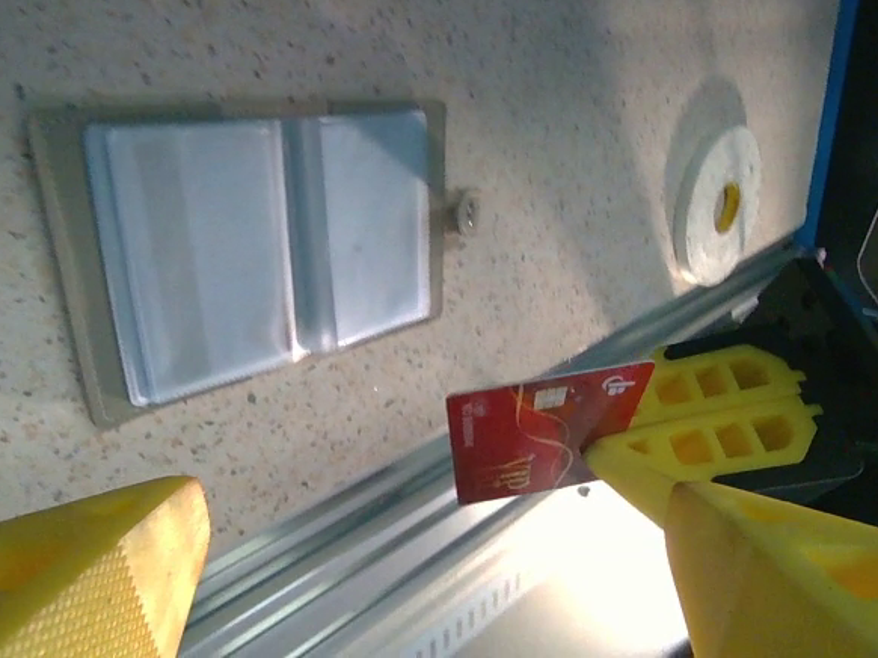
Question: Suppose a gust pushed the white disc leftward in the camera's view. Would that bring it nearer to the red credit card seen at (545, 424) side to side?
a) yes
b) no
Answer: a)

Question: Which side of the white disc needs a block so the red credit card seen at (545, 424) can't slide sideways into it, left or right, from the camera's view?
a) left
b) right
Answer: a)

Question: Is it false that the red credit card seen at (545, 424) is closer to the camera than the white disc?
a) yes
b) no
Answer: b)

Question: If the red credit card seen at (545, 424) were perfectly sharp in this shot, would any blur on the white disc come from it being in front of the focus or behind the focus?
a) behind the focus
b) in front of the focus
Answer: a)

